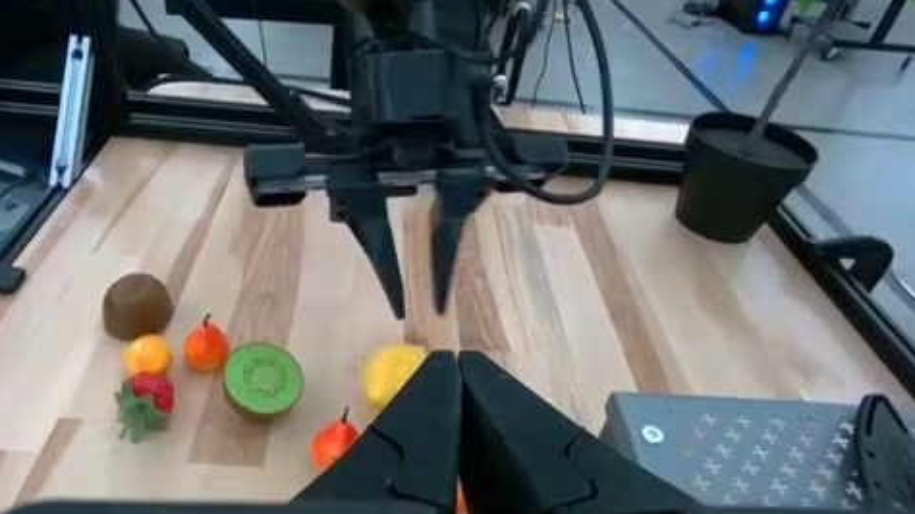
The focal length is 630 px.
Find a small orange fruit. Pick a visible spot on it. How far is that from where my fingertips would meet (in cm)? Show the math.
Where the fingertips would meet: pixel (458, 376), depth: about 10.9 cm
Small orange fruit: pixel (147, 354), depth: about 41.0 cm
Forward = object depth - fingertip depth = 41.0 - 10.9 = 30.1 cm
Right of the fingertips: about -17.5 cm
Down from the fingertips: about 3.7 cm
Distance = sqrt(forward^2 + right^2 + down^2) = sqrt(30.1^2 + (-17.5)^2 + 3.7^2) = 35.0 cm
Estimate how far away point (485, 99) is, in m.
0.315
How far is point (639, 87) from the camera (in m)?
3.505
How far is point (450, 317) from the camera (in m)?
0.510
